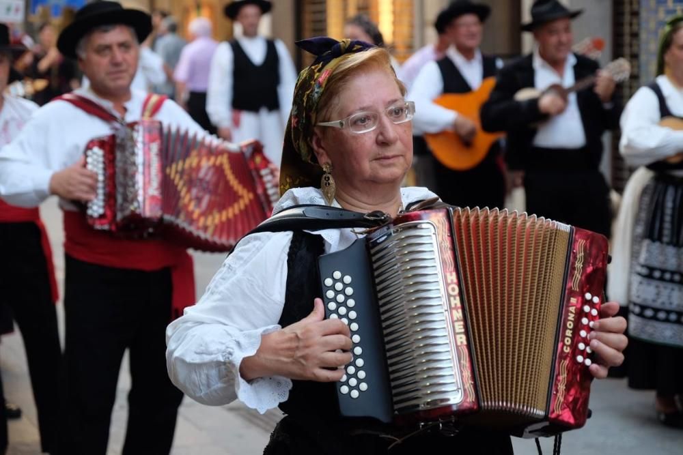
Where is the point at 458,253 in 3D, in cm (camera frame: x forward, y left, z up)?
(271, -26, -6)

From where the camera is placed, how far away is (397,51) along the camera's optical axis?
1330cm

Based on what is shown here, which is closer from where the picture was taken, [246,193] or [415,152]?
[246,193]

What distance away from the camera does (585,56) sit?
23.0 feet

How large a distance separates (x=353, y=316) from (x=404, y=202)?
48cm

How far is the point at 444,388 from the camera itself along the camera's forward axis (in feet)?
8.45

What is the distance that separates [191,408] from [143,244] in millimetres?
1955

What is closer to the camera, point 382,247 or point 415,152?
point 382,247

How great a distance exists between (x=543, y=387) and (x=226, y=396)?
700mm

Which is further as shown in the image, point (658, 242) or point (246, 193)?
point (658, 242)

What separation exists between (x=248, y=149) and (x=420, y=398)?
7.85 ft

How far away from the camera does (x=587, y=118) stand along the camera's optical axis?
263 inches

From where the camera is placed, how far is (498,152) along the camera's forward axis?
7625 millimetres

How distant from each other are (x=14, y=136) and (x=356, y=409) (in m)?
3.69

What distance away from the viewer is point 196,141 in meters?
4.79

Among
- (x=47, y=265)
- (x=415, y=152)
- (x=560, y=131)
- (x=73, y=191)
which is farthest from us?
(x=415, y=152)

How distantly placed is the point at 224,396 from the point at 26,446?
3371mm

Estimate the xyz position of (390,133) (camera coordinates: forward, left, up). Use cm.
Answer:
(286, -11, 22)

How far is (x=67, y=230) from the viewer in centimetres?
478

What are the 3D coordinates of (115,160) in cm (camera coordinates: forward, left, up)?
(457, 84, 25)

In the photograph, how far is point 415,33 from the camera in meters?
12.5

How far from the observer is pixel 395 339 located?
2646 millimetres

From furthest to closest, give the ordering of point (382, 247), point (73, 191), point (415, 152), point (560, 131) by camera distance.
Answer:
1. point (415, 152)
2. point (560, 131)
3. point (73, 191)
4. point (382, 247)
